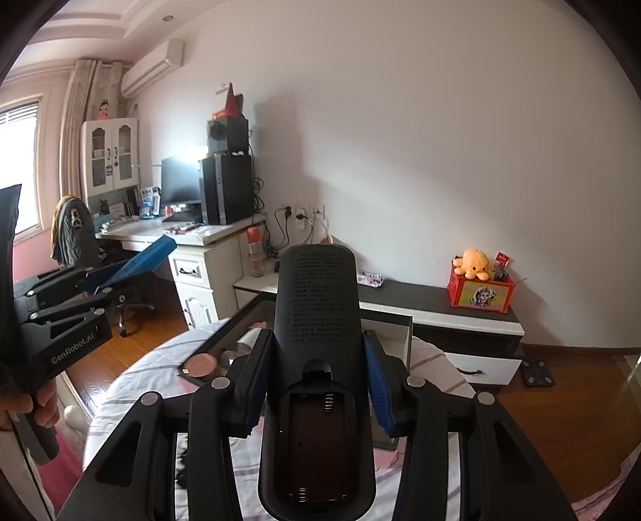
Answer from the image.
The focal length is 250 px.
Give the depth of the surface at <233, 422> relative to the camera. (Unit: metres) Its depth is about 0.061 m.
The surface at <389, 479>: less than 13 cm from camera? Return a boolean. False
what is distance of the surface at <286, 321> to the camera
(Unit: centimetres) Depth: 11.3 cm.
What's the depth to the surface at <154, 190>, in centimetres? Looks like 173.0 cm.
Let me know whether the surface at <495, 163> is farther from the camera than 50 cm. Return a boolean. True
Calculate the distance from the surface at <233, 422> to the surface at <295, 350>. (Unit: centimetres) Around 4.5 cm, point to point.
